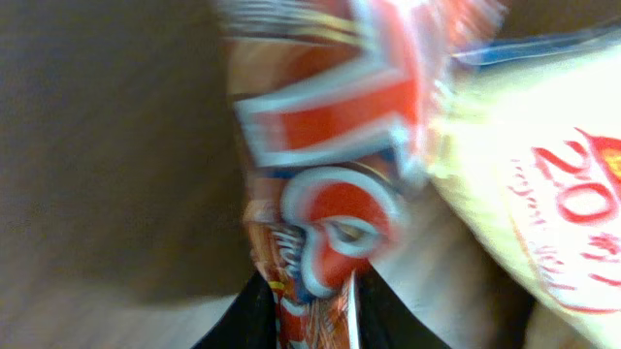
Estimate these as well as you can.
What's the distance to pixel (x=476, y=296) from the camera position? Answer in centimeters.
13.1 cm.
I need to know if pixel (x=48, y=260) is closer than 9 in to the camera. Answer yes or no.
Yes.
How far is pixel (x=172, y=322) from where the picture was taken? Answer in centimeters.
10.1 cm.
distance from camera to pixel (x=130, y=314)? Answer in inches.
3.8 in.
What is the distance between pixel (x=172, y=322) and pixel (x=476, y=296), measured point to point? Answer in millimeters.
118 mm.
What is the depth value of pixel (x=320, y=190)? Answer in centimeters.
7.3 cm.
